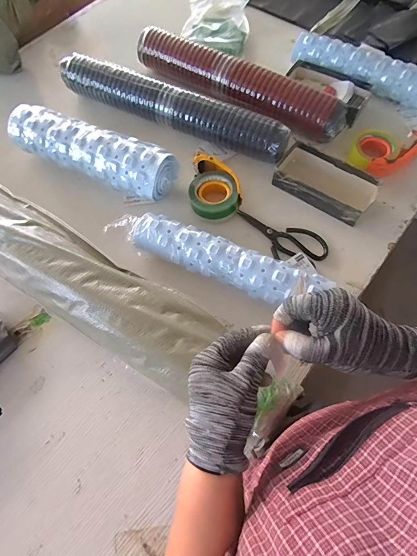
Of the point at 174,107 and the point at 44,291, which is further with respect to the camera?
the point at 174,107

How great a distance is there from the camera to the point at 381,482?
243 millimetres

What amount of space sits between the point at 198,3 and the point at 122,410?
125.7 cm

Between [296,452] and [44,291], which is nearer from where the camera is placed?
[296,452]

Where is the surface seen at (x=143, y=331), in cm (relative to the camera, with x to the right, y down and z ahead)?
(-10.5, 8.7, 51.7)

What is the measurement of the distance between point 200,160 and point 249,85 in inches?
10.77

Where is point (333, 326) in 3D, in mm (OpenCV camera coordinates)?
(118, 46, 302)

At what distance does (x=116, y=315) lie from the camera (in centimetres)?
53.2

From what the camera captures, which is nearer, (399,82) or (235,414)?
(235,414)

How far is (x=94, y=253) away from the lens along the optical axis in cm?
61.2

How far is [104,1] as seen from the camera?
1.101 metres

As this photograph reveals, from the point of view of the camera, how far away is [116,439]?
1.792 ft

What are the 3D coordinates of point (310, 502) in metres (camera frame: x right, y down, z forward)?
(0.079, 0.173, 0.246)

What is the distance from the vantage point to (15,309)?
2.110ft

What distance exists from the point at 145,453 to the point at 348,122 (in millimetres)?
877

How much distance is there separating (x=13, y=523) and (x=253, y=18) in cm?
140.3

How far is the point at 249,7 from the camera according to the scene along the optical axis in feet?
3.407

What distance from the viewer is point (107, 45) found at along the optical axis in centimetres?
115.1

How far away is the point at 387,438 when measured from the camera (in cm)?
26.4

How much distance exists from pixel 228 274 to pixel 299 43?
0.736 m

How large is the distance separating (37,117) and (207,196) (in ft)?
1.413

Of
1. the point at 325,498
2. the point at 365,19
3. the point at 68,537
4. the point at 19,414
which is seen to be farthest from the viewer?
the point at 365,19

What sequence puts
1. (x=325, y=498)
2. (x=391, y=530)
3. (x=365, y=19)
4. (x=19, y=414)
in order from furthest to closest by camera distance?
(x=365, y=19) → (x=19, y=414) → (x=325, y=498) → (x=391, y=530)
